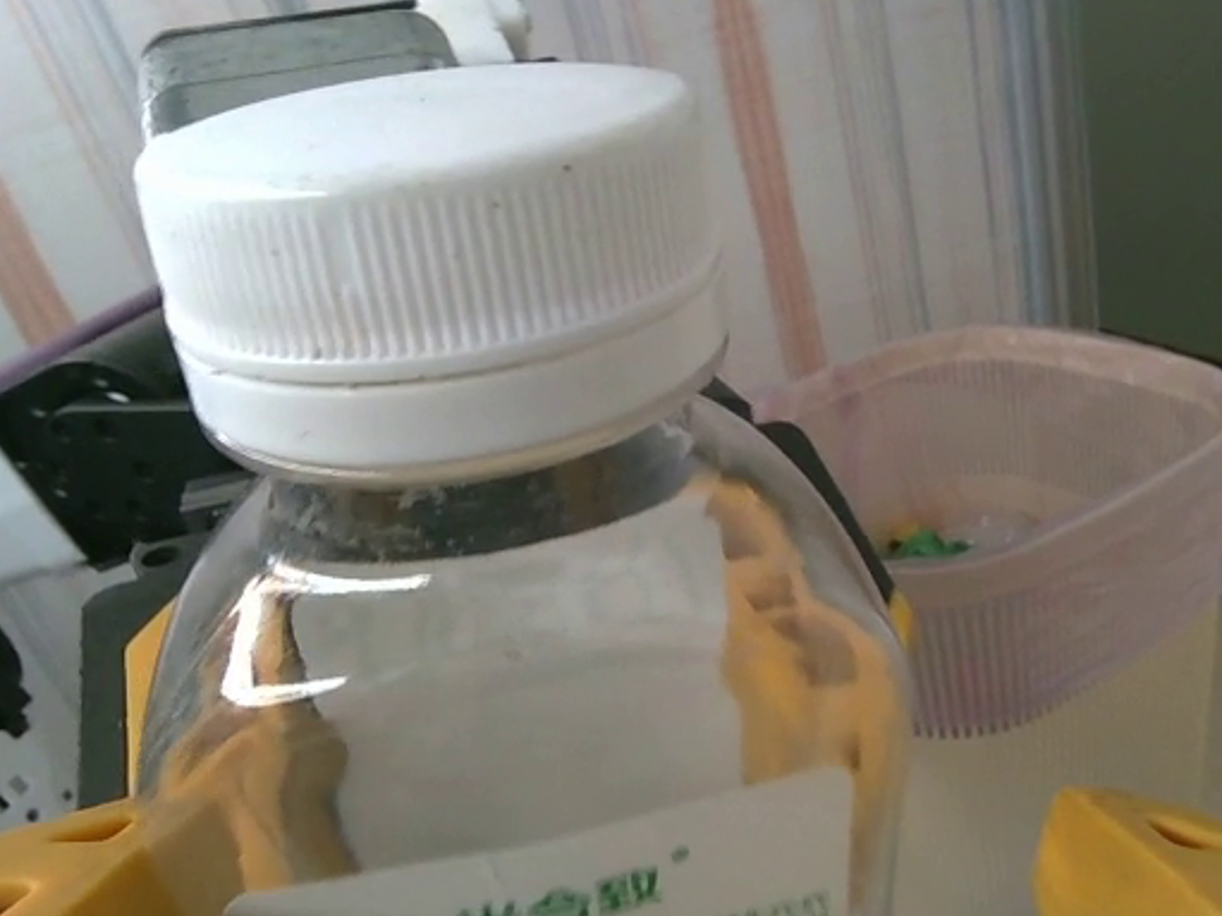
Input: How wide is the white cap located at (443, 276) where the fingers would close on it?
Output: 0.045 m
